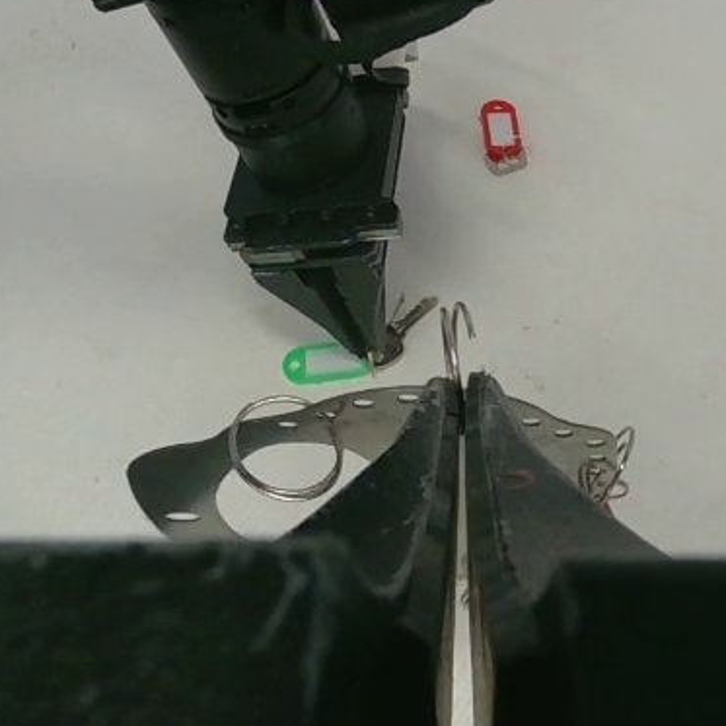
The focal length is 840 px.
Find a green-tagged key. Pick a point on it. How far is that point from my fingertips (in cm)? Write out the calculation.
Where the fingertips would meet: at (463, 392), depth ≈ 14.9 cm
Green-tagged key: at (316, 363), depth ≈ 43.5 cm
Forward = object depth − fingertip depth = 43.5 − 14.9 = 28.6 cm
Right of the fingertips ≈ -7.8 cm
Down from the fingertips ≈ 1.9 cm
Total distance = √(forward² + right² + down²) = √(28.6² + (-7.8)² + 1.9²) = 29.7 cm
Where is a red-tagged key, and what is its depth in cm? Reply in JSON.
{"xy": [501, 123], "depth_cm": 50.0}
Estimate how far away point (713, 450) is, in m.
0.391
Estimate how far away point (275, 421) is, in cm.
41.8
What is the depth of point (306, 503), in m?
0.391
